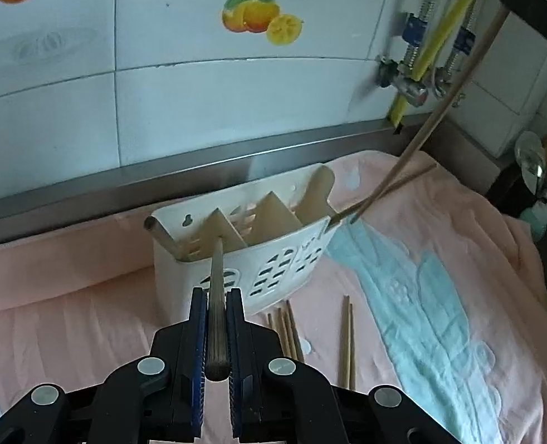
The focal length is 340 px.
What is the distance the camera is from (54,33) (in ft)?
0.635

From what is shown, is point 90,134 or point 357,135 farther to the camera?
point 357,135

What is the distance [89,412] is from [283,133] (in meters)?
0.415

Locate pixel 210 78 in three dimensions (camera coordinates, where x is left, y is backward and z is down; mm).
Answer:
(59, -317, -143)

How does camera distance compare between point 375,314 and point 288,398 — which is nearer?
point 288,398

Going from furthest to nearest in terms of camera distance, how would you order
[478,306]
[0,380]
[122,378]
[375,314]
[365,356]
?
[478,306] > [375,314] > [365,356] > [0,380] > [122,378]

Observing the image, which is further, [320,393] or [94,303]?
[94,303]

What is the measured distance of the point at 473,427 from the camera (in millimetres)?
331

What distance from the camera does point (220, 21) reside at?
10.83 inches

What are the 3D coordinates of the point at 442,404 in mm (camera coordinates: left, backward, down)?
(-219, -347, 223)

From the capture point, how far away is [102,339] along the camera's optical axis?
0.308 meters

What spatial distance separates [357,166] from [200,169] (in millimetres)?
280

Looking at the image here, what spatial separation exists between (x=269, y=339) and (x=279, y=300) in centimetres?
30.9

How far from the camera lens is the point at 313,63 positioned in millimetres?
379

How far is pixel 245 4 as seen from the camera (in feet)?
0.899

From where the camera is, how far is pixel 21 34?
176mm

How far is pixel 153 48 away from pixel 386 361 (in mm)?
417

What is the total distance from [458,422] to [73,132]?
53.9 centimetres

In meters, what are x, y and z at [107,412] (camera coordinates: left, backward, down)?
(0.034, -0.059, 0.041)

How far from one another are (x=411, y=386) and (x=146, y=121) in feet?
1.388

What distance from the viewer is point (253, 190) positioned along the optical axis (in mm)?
324

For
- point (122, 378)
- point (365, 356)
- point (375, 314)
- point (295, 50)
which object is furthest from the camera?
point (375, 314)

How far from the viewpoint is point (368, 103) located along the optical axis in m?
0.502
